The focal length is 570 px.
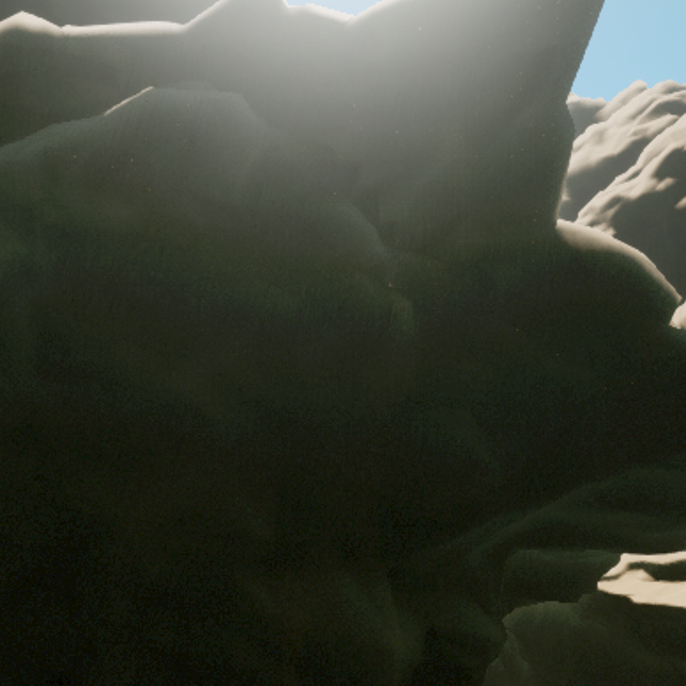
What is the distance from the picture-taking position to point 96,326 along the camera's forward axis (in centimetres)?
438

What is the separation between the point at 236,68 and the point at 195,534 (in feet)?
16.4

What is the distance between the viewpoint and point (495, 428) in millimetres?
5105

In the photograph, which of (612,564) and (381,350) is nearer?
(381,350)

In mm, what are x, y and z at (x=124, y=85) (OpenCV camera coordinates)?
(-2603, -3079, 6390)

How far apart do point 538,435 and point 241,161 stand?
3587mm

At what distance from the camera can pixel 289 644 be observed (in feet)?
13.9

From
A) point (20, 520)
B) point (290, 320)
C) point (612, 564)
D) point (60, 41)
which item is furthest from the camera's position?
point (612, 564)

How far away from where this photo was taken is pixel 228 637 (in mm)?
4262

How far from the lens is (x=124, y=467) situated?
17.1 ft

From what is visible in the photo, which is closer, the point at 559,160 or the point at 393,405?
the point at 393,405

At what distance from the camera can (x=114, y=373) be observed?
15.5 feet

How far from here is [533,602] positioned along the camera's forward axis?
8795 millimetres

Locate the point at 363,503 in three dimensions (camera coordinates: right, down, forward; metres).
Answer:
(0.17, 1.32, 4.99)

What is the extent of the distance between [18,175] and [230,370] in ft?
8.02

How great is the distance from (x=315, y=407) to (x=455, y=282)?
1.97 meters

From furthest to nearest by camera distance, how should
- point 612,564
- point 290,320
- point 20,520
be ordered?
point 612,564, point 20,520, point 290,320

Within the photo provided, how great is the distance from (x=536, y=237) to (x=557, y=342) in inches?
45.6

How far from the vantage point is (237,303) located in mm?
4251

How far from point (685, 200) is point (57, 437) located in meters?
48.8

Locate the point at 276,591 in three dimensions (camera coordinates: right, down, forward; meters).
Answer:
(-0.50, 1.85, 4.58)

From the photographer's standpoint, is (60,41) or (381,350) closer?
(381,350)

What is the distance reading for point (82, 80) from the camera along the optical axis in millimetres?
6231
